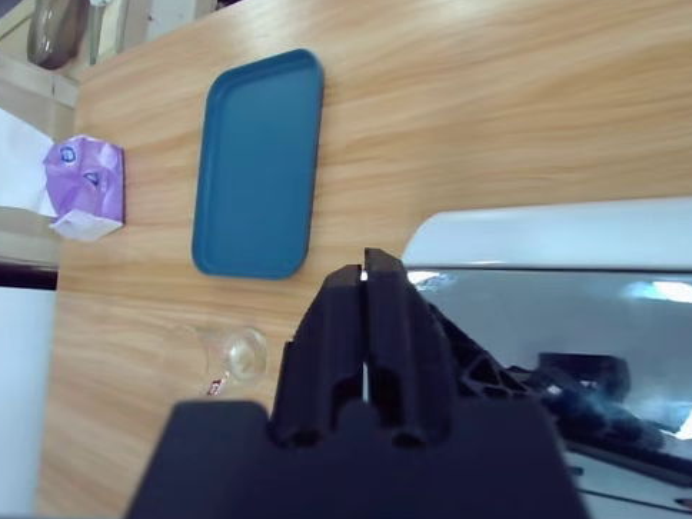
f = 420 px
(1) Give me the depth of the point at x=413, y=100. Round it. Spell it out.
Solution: Fifteen inches
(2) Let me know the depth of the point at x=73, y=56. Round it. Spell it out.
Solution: Forty-seven inches
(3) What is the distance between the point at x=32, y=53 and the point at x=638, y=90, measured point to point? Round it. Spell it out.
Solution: Sixty-one inches
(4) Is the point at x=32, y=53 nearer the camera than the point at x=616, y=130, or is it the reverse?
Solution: The point at x=616, y=130
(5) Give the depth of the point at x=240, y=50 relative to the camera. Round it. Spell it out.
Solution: Twenty inches
